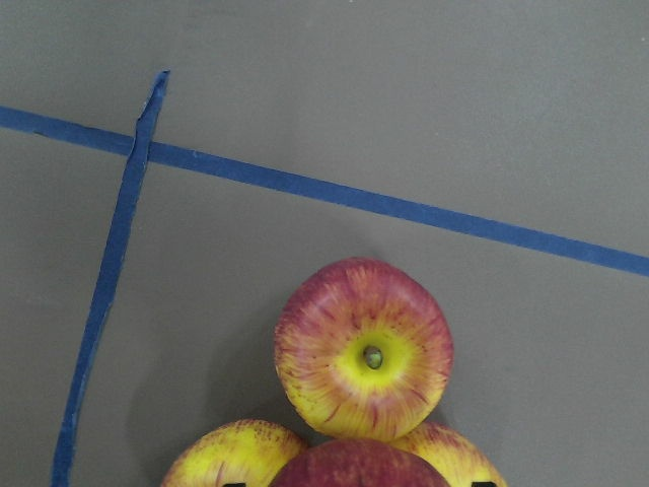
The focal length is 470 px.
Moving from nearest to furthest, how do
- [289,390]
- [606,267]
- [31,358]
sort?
[289,390] → [31,358] → [606,267]

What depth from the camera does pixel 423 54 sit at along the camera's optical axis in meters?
0.234

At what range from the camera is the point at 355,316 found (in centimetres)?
16.9

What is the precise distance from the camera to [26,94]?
8.67 inches

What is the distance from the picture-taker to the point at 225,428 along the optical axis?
0.194m

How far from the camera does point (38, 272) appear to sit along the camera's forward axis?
0.714ft

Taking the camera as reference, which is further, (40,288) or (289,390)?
(40,288)

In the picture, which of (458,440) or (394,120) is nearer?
(458,440)

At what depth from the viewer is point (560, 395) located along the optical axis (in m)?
0.233

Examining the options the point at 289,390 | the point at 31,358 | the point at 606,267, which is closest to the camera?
the point at 289,390

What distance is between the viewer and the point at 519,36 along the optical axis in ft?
0.781

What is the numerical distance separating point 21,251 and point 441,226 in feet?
0.649

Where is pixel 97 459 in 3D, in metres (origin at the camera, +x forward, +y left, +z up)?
(0.216, 0.104, -0.098)

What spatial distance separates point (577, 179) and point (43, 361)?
0.272 m

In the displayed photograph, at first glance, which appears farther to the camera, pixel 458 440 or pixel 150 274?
pixel 150 274

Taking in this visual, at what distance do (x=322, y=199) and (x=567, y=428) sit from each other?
16.6cm

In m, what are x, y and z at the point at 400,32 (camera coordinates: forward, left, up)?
(0.233, -0.037, 0.105)

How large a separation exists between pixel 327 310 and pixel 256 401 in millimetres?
79

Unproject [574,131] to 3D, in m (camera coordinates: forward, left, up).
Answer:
(0.239, -0.126, 0.058)

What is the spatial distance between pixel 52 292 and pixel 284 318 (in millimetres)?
118

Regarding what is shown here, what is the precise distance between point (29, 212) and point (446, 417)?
21.9cm

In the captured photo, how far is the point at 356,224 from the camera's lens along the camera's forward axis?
228 millimetres

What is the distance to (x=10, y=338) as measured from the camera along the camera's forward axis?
216 mm
